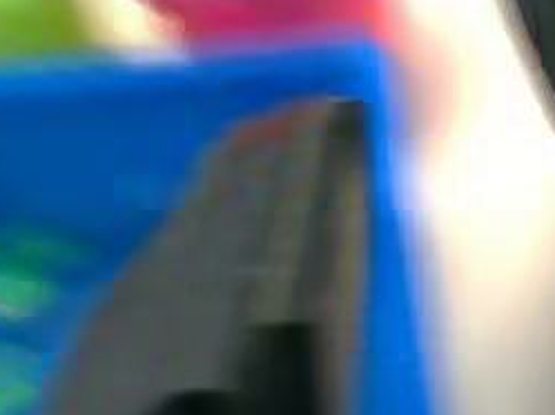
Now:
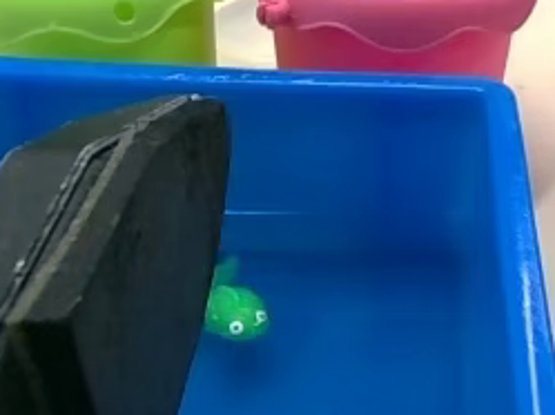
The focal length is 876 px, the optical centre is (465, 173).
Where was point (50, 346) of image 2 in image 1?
on the gripper
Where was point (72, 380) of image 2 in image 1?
on the gripper
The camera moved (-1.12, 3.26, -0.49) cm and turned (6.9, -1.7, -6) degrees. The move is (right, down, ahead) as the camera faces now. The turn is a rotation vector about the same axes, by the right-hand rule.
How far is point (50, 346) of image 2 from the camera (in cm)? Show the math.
Match in image 1: it moves with the camera, so can't triangulate
Depth by eye ≈ 5.7 cm
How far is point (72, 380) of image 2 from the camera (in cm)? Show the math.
Match in image 1: it moves with the camera, so can't triangulate
Depth by eye ≈ 5.9 cm
